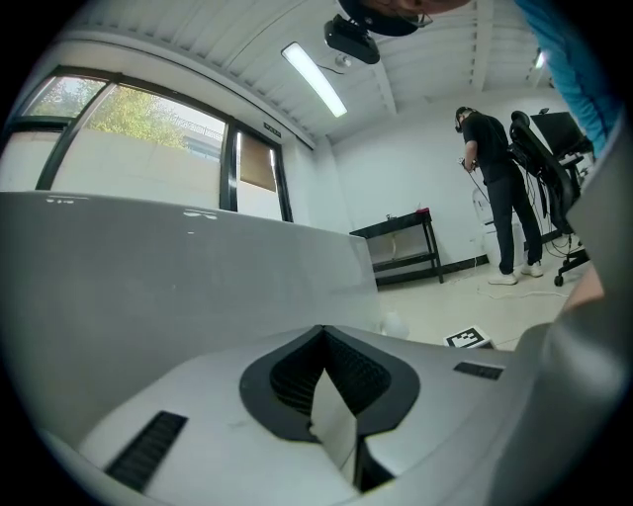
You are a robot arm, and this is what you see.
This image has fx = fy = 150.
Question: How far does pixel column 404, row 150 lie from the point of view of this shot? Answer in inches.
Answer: The depth is 76.1 in.

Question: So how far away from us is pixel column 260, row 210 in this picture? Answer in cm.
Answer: Its depth is about 174.6 cm.

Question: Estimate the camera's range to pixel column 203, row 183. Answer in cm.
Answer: Close to 118.9 cm.

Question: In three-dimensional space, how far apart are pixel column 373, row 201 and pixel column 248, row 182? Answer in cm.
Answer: It's about 185.3 cm.

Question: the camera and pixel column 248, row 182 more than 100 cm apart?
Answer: Yes.

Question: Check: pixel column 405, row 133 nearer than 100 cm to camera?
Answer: No.

